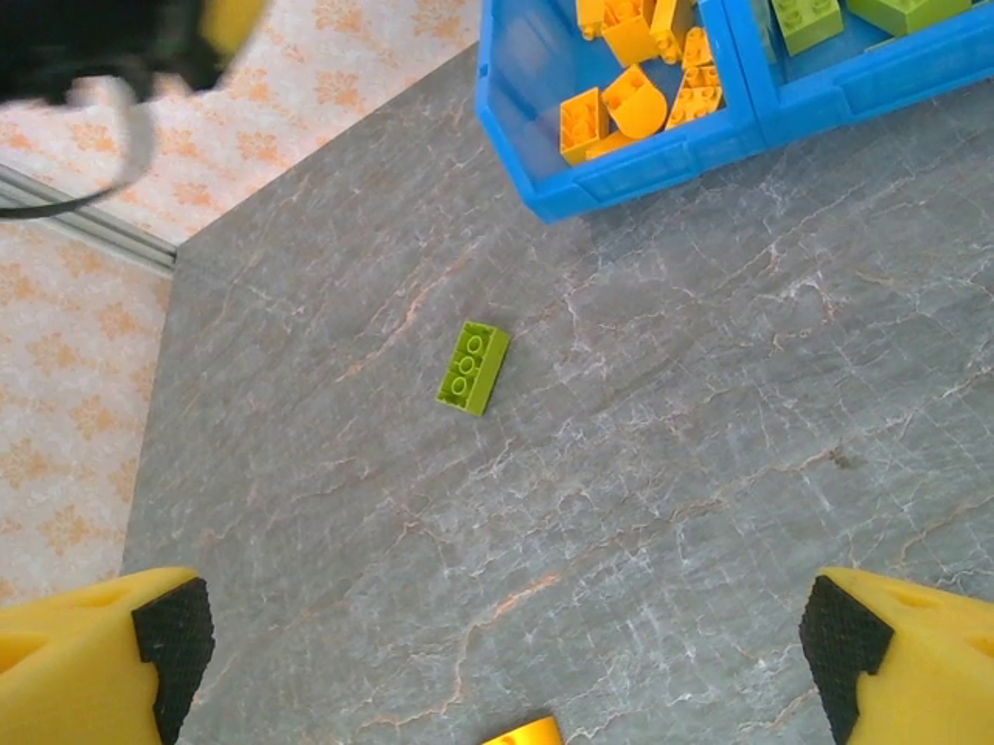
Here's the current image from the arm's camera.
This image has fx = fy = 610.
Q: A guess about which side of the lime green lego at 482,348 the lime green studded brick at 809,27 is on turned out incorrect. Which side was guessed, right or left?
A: Left.
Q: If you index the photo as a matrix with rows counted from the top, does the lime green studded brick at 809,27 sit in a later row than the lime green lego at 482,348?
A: No.
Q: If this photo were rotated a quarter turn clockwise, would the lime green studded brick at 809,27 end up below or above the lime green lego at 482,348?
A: Below.
